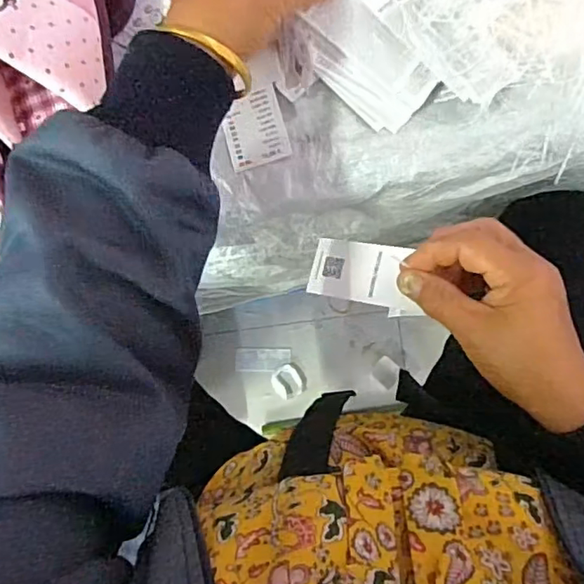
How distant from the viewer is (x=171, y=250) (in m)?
0.291

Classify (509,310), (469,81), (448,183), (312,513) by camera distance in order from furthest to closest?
(448,183), (469,81), (509,310), (312,513)

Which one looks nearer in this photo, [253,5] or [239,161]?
[253,5]

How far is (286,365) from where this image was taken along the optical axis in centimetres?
91.5

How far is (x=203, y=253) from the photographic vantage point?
1.055 ft

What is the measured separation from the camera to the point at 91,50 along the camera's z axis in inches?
14.86

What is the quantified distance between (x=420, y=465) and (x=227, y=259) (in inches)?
10.06

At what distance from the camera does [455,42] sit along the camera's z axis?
36.7 centimetres

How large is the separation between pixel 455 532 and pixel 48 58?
0.363 m

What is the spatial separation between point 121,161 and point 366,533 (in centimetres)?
21.4

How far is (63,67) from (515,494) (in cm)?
37.1

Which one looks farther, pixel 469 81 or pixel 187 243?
pixel 469 81

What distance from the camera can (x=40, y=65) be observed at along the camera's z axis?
13.75 inches

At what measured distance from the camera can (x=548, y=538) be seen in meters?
0.251

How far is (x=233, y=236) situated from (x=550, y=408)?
26.8 cm

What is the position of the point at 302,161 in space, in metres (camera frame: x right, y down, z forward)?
(0.008, -0.093, 0.392)

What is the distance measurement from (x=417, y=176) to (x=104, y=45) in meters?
0.240

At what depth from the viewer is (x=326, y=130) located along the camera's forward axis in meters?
0.396

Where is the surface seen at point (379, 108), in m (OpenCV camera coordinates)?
(0.060, -0.127, 0.381)

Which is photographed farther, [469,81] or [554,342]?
[469,81]

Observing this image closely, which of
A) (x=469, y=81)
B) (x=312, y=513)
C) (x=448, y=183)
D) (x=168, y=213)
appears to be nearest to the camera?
(x=312, y=513)

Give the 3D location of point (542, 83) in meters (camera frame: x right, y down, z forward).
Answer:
(0.162, -0.134, 0.355)

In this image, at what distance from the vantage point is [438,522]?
26.6 centimetres
